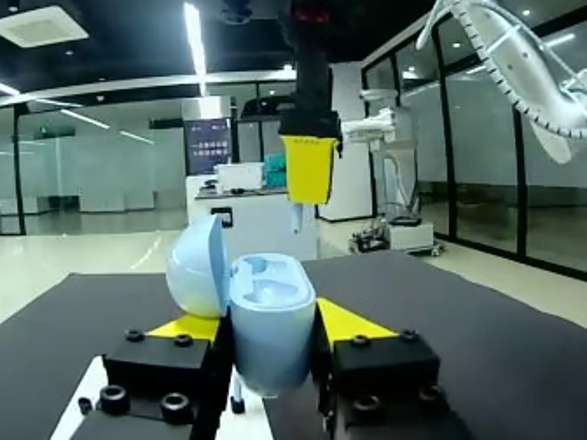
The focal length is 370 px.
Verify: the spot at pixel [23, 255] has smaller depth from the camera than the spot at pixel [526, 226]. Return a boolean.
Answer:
false
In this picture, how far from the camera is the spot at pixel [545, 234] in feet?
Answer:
7.6 ft
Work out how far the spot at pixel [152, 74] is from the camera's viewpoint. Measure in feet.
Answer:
15.6 ft
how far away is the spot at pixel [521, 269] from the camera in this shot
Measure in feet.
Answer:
7.7 ft
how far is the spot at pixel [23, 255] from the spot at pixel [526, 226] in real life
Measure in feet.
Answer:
16.3 ft
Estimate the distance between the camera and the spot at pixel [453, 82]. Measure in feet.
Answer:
10.7 ft
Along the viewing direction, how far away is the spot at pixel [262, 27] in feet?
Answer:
12.7 ft
